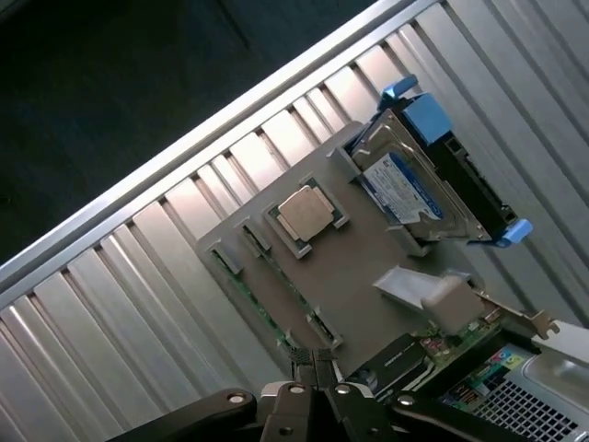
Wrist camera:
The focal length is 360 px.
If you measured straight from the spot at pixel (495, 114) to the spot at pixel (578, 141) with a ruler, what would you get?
Approximately 95mm

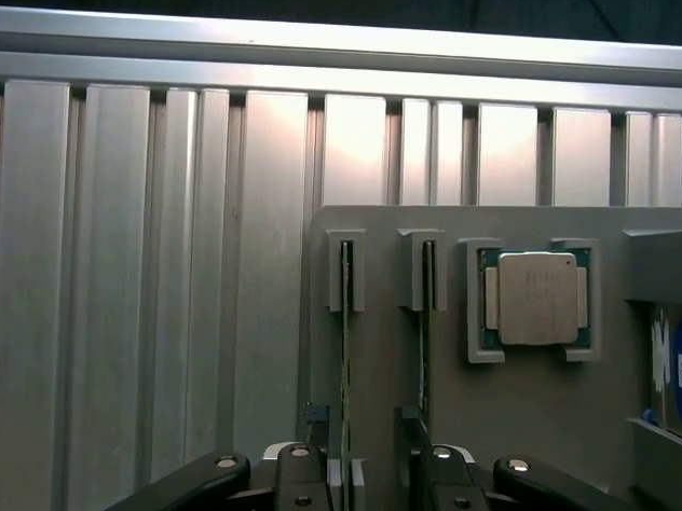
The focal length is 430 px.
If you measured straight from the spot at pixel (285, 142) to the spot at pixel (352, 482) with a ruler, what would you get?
Approximately 165mm

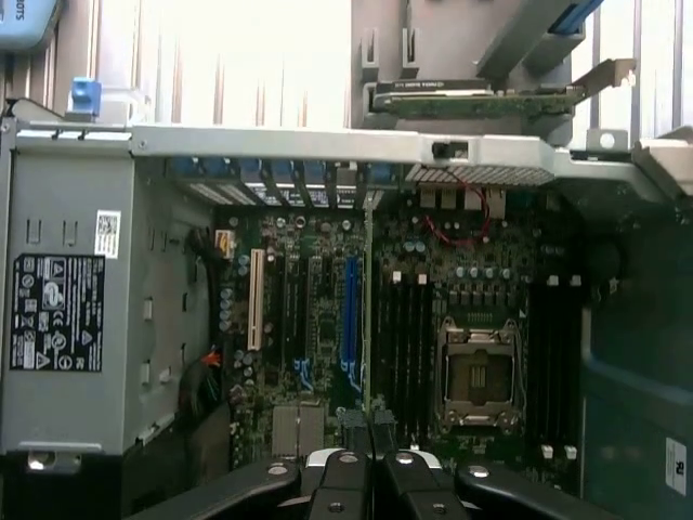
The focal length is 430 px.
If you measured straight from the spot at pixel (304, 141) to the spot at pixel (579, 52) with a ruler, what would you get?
Approximately 335mm

